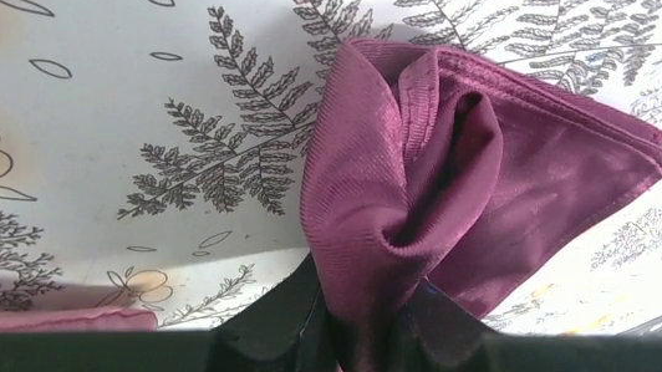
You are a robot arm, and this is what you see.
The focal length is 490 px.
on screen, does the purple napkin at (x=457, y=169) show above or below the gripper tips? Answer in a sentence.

The purple napkin at (x=457, y=169) appears above the gripper tips in the shot.

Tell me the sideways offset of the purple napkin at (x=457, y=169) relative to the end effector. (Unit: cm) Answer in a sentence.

The arm's lateral step to align the jaws with the purple napkin at (x=457, y=169) is 2.8 cm right.

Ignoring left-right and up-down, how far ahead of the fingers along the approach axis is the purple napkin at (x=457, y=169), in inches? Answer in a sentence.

The fingertips would draw even with the purple napkin at (x=457, y=169) after a forward move of 0.5 in.

